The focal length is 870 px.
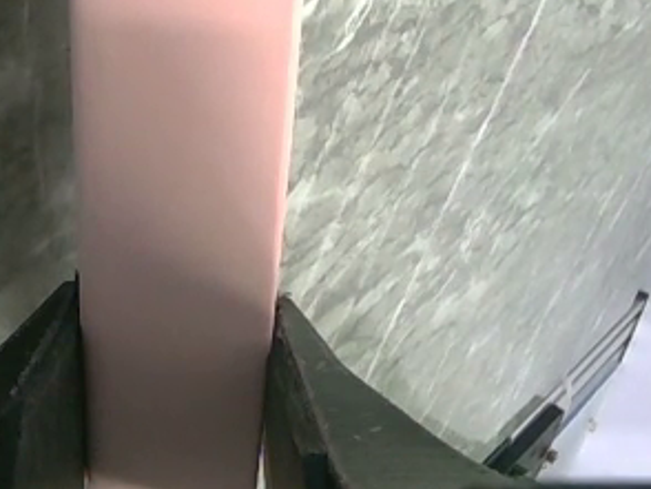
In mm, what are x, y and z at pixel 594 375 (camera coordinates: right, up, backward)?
(217, -106, -743)

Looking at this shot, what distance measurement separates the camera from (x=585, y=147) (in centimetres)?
42.6

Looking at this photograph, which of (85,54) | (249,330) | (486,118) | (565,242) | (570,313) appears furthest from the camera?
(570,313)

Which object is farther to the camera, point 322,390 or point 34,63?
point 34,63

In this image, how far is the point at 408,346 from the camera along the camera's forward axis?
348 millimetres

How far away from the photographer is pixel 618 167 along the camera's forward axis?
499mm

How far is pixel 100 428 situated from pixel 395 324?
20.4cm

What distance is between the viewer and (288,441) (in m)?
0.094

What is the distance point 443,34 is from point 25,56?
0.481 ft

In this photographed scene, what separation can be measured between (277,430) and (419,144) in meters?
0.177

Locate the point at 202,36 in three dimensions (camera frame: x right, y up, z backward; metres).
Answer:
(-0.014, 0.024, -0.099)

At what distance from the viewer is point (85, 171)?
4.16 inches

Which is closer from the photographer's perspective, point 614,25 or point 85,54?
point 85,54

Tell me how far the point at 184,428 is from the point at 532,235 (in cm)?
31.5

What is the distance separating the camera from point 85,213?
0.109 metres

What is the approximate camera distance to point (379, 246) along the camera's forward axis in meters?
0.282

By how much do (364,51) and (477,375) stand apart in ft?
0.864

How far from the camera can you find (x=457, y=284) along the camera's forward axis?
363mm

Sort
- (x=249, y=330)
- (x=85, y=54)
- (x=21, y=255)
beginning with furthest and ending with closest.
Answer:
(x=21, y=255) → (x=249, y=330) → (x=85, y=54)

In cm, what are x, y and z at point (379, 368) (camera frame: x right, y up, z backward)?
(1.9, -4.6, -33.1)

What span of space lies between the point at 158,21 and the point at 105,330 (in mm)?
46

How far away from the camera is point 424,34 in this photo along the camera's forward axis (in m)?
0.243
